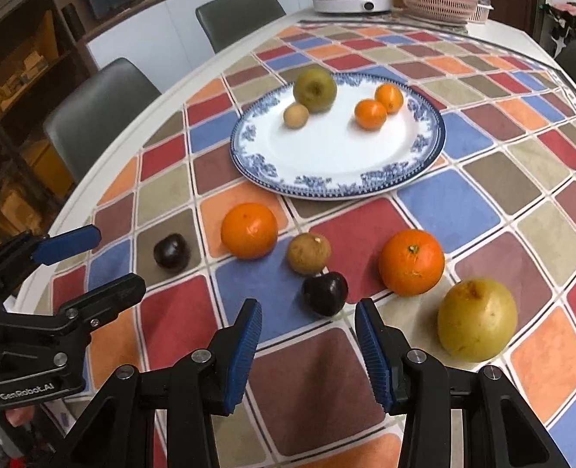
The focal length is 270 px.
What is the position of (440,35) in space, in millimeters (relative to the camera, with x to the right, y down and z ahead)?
(335, -456, 407)

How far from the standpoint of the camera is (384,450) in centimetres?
10.7

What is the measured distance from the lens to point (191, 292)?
0.630 ft

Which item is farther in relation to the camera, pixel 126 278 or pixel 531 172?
pixel 531 172

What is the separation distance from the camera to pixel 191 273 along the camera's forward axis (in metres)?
0.201

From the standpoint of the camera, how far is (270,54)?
1.428 feet

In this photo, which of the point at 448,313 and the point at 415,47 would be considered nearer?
the point at 448,313

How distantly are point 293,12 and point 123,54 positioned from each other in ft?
2.074

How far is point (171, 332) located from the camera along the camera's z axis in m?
0.177

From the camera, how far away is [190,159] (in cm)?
28.7

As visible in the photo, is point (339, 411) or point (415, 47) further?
point (415, 47)

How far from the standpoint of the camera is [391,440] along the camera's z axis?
0.110 m

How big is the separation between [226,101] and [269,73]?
0.095 metres

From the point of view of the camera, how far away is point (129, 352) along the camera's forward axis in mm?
174

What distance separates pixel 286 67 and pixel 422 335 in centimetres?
42.0

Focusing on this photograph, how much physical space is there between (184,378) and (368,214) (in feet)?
0.545

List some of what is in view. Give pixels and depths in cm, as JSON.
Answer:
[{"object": "brown fruit", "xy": [309, 253], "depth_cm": 16.3}, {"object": "yellow pear", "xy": [477, 318], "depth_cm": 9.9}, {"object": "blue-rimmed white plate", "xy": [325, 190], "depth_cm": 19.9}]

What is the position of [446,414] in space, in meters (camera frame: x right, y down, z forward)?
(0.040, 0.047, 0.048)
